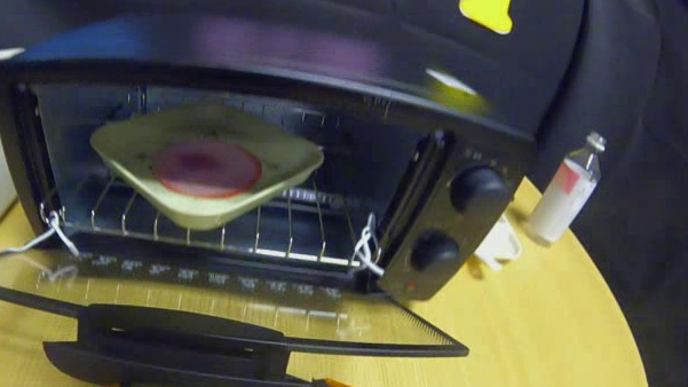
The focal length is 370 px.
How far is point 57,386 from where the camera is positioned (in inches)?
6.41

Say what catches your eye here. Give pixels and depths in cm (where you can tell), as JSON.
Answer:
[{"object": "pale plate", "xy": [265, 145]}, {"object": "small white cup", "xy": [497, 244], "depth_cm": 43.9}, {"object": "wire rack", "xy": [230, 231]}, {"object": "black toaster oven", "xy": [471, 157], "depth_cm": 21.6}, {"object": "clear bottle", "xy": [567, 191]}]

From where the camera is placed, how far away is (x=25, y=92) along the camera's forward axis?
5.52 inches

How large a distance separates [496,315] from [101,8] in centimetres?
76.3

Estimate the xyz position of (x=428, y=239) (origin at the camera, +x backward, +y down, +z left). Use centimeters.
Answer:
(-24.9, 3.3, -5.9)

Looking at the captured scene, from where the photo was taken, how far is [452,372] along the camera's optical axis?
27.8 cm

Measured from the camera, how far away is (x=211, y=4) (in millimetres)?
548

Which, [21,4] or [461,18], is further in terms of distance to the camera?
[461,18]

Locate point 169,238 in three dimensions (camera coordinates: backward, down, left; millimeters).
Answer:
(-253, 37, 127)

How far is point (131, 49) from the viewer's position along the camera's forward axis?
163 mm

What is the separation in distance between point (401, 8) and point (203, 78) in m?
0.64

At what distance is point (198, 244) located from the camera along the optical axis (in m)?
0.26

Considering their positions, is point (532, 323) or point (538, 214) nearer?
point (532, 323)

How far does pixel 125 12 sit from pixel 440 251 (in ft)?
2.09

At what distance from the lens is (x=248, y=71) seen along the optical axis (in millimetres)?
166

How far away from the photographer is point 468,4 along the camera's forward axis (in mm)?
680

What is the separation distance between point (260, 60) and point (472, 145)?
12.8cm

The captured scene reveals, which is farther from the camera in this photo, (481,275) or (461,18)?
(461,18)
